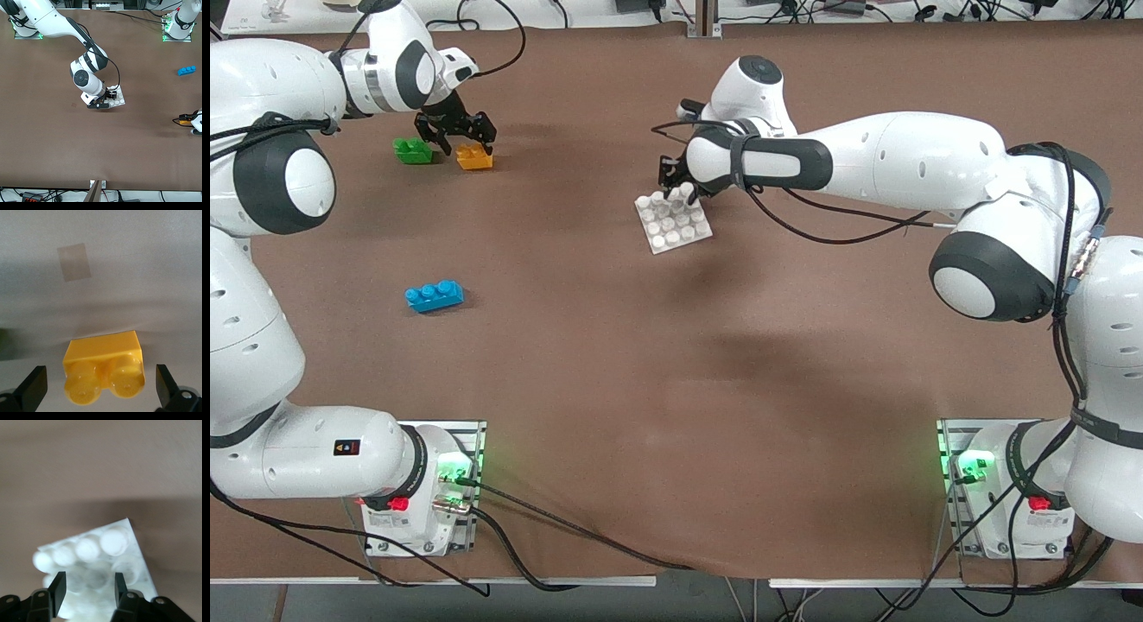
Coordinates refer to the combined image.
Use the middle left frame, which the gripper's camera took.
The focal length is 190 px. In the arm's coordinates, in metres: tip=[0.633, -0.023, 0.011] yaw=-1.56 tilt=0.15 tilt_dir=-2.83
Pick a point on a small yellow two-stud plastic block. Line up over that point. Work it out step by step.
Small yellow two-stud plastic block: pixel (104, 367)
Spot straight below the gripper: (102, 368)
Offset right in the picture: about 0.002 m
Offset up in the picture: about 0.010 m
Picture right, in the arm's axes = (cos(yaw), sin(yaw)) = (cos(-1.56), sin(-1.56)) = (0.011, -1.000)
Picture up, in the arm's axes = (-sin(yaw), cos(yaw)) = (1.000, 0.011)
Move = offset right * picture right + offset up * picture up = 0.002 * (0.011, -1.000) + 0.010 * (1.000, 0.011) = (0.010, -0.002) m
Target = tip + move = (0.633, -0.023) + (0.010, -0.002) = (0.643, -0.025) m
Length of the move = sqrt(0.010^2 + (-0.002)^2) = 0.010 m
Already lined up (within 0.02 m)? 0.010 < 0.02, so yes
